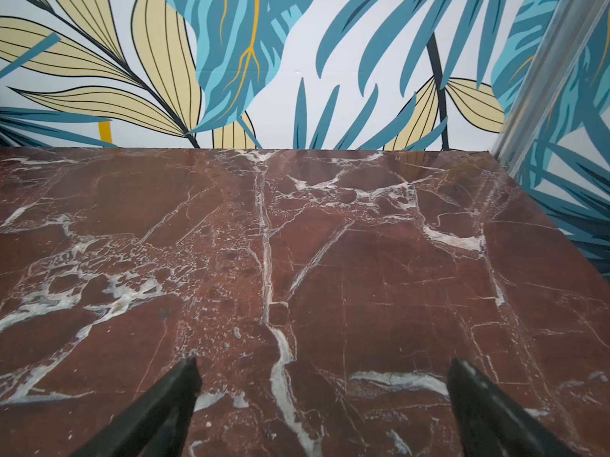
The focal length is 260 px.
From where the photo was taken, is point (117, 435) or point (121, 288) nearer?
point (117, 435)

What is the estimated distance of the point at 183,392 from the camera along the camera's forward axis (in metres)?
0.090

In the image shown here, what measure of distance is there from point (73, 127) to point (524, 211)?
69.1cm

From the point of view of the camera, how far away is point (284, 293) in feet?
0.784

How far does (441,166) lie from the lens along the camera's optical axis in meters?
0.379

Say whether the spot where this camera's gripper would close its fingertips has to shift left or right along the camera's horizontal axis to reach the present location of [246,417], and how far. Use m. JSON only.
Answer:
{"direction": "left", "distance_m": 0.045}

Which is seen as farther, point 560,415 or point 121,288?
point 121,288

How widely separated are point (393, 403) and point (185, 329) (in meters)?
0.170

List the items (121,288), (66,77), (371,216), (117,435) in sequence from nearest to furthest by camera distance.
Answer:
(117,435)
(121,288)
(371,216)
(66,77)

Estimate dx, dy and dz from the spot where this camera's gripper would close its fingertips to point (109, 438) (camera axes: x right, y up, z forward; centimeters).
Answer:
(-5.3, 0.2, -3.1)

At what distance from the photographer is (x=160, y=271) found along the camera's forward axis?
0.263 meters

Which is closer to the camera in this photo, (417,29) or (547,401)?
(547,401)

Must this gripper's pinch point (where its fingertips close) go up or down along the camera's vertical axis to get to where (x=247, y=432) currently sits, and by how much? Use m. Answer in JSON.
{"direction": "down", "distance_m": 0.073}

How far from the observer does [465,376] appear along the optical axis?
0.082 meters

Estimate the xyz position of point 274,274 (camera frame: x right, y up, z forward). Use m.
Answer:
(-0.029, -0.041, 0.255)

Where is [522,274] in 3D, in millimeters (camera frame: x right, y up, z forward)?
(216, -42, 241)

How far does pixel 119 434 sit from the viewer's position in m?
0.066

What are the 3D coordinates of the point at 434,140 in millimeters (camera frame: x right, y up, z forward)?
(227, 142, 430)

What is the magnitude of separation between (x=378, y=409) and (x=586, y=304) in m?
0.214

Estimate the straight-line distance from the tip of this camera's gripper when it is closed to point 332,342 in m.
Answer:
0.117

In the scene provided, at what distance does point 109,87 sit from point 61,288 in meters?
0.306

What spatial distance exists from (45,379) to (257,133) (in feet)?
1.205

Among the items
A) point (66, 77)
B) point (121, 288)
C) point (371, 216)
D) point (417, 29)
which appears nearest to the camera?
point (121, 288)

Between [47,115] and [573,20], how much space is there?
76.9 centimetres

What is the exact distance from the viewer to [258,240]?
28.8 cm

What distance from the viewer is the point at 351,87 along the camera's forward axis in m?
0.389

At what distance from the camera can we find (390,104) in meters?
0.400
